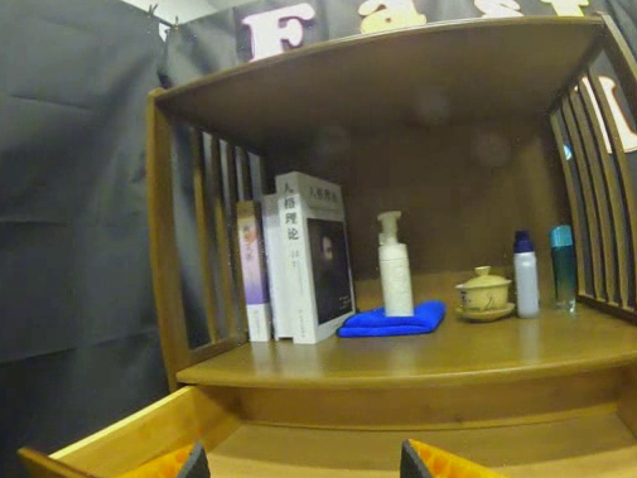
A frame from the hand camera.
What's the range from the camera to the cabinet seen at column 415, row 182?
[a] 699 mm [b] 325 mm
[a] 699 mm
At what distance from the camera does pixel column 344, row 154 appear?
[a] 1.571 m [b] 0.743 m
[b] 0.743 m
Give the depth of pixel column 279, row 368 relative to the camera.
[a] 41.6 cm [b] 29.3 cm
[a] 41.6 cm
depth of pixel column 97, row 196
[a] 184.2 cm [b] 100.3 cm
[b] 100.3 cm
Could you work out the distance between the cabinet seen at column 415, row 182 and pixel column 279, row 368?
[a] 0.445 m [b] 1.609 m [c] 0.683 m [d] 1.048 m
[a] 0.445 m
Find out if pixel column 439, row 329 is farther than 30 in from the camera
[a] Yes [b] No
[b] No
